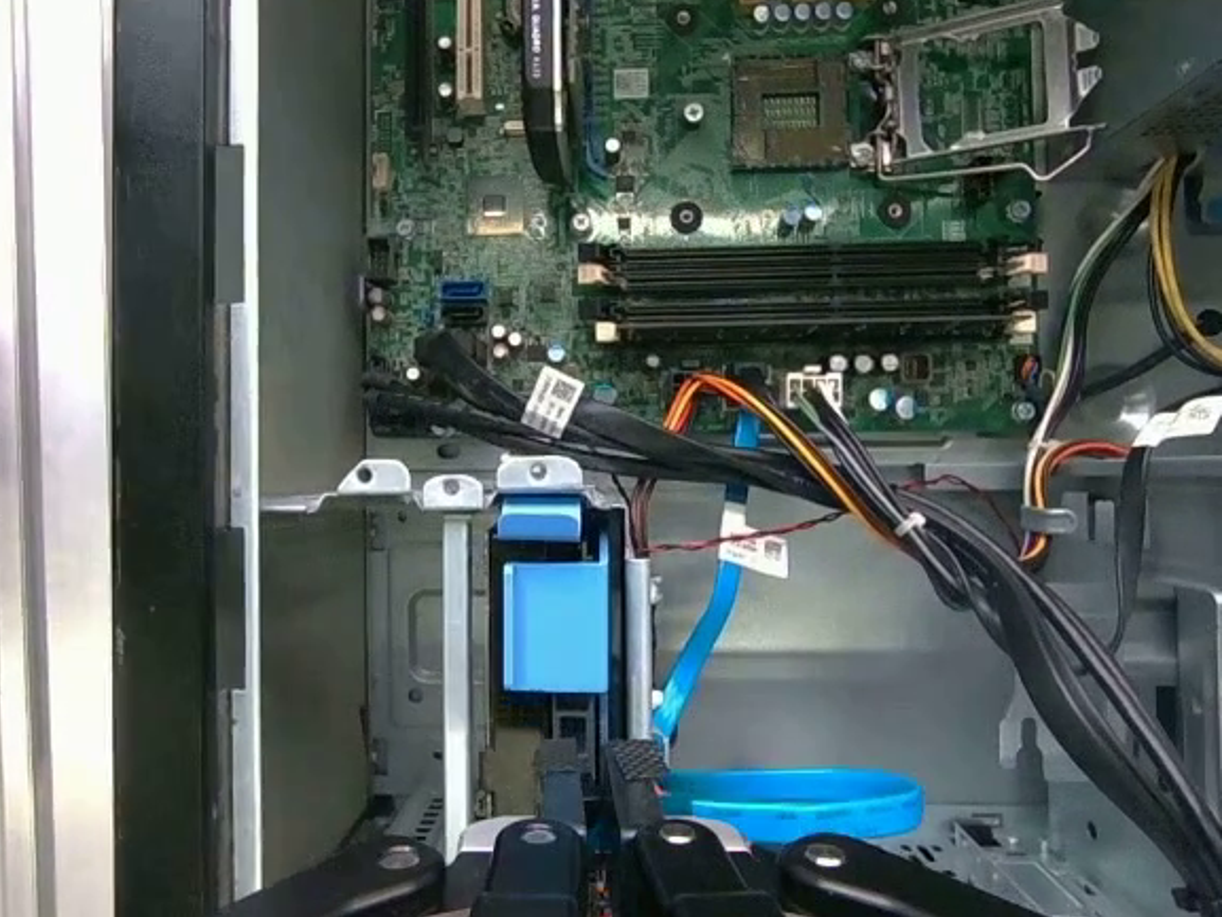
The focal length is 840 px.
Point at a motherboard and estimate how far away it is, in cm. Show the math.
Location: (632, 187)
Edge pixels: (369, 186), (1034, 186)
Apparent size = 1034 - 369 = 665 px
Actual size ≈ 24.4 cm
Depth = focal length · actual size / apparent size = 840 · 24.4 / 665 = 30.8 cm
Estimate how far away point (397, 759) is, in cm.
33.0
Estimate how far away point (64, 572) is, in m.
0.351
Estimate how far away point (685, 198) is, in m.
0.312
